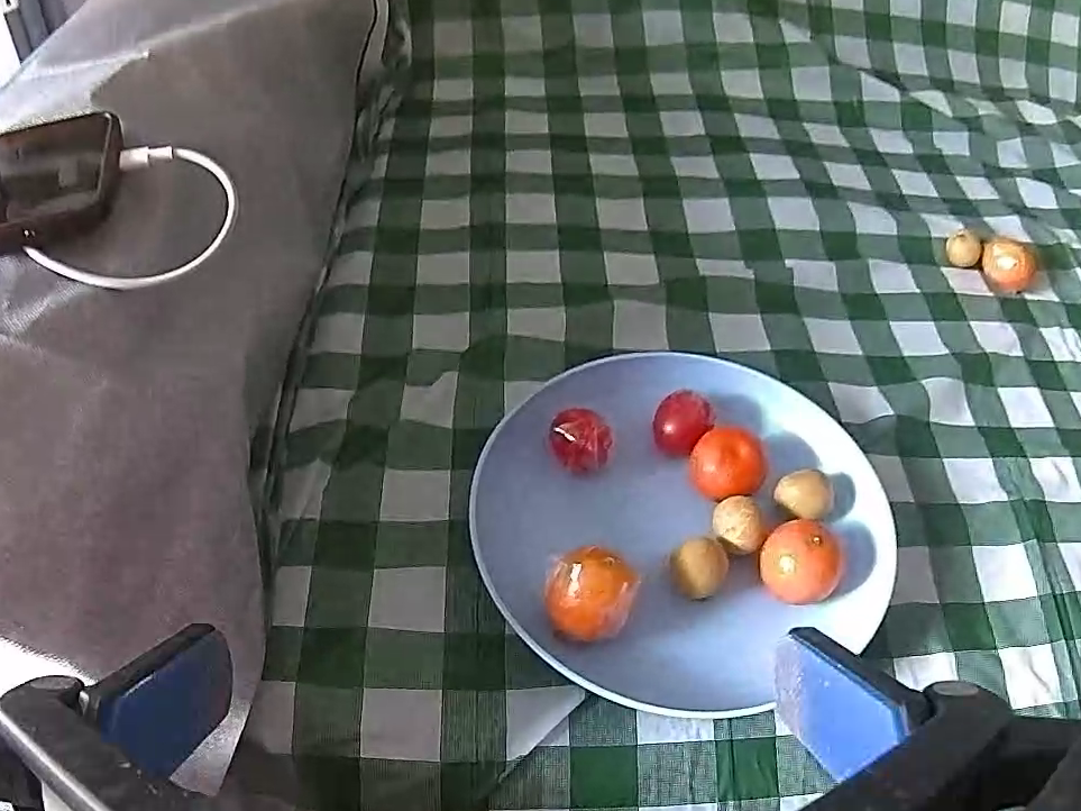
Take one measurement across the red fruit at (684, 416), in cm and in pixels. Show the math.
Real size ≈ 3.4 cm
Edges: (657, 448), (701, 396)
Size in the image = √((701 - 657)² + (448 - 396)²) = 68 px
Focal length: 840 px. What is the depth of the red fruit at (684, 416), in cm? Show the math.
Distance = focal length × real size / size in the image = 840 × 3.4 / 68 = 42.0 cm
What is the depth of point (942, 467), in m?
0.41
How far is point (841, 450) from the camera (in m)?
0.39
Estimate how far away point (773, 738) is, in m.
0.32
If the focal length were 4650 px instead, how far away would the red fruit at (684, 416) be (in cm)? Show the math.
Distance = focal length × real size / size in the image = 4650 × 3.4 / 68 = 232.5 cm
